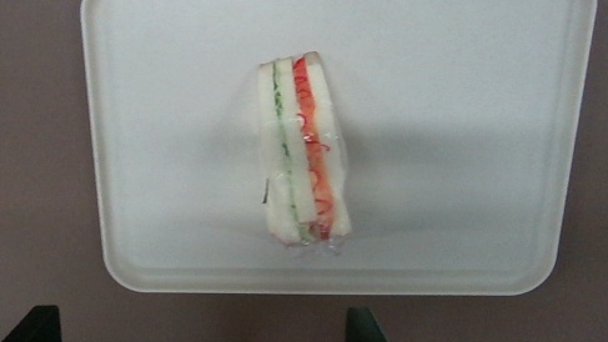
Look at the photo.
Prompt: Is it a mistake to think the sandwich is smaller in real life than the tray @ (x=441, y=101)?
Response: no

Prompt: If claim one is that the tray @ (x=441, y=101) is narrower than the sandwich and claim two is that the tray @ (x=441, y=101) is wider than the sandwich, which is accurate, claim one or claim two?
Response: claim two

